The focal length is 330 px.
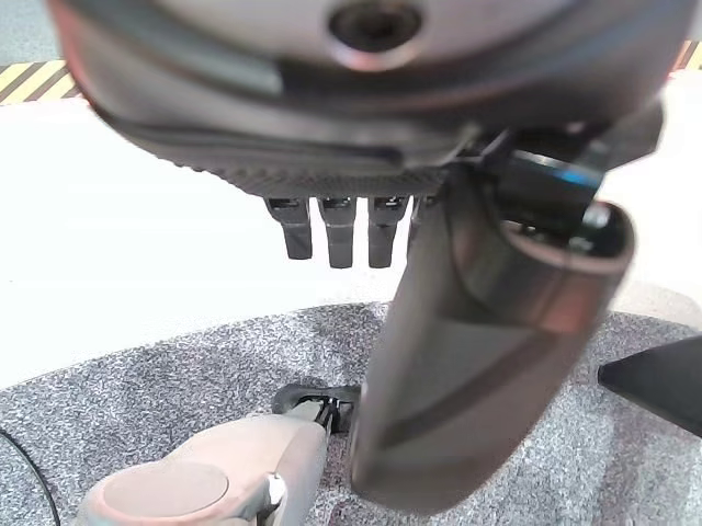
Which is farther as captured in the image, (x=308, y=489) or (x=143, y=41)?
(x=308, y=489)

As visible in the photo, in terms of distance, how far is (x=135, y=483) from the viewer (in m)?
0.167

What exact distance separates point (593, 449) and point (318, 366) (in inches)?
17.00

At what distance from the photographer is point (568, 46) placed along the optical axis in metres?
0.043

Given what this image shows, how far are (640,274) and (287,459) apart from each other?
63.0 cm

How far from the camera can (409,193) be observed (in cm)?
7.8

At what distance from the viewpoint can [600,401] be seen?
519mm

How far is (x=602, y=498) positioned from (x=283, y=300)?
1.821 ft

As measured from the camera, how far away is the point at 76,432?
0.432m

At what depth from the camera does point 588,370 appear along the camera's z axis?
526 mm

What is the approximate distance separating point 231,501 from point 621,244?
0.673 feet

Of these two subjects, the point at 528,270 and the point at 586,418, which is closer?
the point at 528,270

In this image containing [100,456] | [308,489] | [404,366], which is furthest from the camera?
[100,456]

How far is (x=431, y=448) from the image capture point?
0.237 ft

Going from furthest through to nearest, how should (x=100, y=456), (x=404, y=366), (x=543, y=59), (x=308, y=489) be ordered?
(x=100, y=456) → (x=308, y=489) → (x=404, y=366) → (x=543, y=59)

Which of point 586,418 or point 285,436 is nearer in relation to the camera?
point 285,436

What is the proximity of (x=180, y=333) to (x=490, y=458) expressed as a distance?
498 mm

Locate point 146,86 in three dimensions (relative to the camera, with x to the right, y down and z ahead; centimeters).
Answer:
(-3.2, -2.8, 4.9)

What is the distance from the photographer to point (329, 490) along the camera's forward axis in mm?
456

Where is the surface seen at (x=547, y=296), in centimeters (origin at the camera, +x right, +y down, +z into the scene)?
(2.8, 0.3, 5.1)

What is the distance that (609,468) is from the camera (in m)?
0.504

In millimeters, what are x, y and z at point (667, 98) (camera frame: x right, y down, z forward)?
(587, -354, 645)

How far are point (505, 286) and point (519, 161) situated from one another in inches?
0.79
